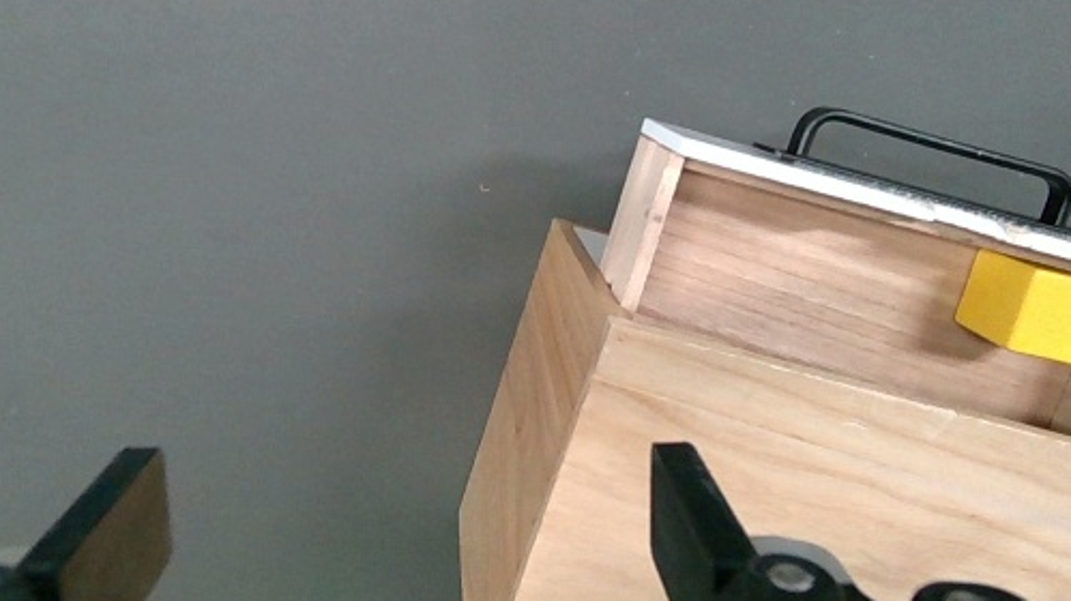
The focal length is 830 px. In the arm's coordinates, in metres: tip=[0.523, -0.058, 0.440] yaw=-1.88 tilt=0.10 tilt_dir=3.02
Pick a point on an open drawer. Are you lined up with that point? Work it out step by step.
Open drawer: at (842, 273)
Going straight down, the gripper lands at: (437, 154)
Error right in the image ≈ 0.237 m
Error up in the image ≈ -0.055 m
Image right, in the arm's axes = (cos(yaw), sin(yaw)) = (cos(-1.88), sin(-1.88)) = (-0.304, -0.953)
Image up, in the arm's axes = (-sin(yaw), cos(yaw)) = (0.953, -0.304)
Move = error right × image right + error up × image up = 0.237 × (-0.304, -0.953) + (-0.055) × (0.953, -0.304) = (-0.124, -0.209) m
Target = tip + move = (0.523, -0.058) + (-0.124, -0.209) = (0.399, -0.267) m
Distance to move = √((-0.124)² + (-0.209)²) = 0.243 m
Lined up (within 0.02 m)? 0.243 ≥ 0.02, so no
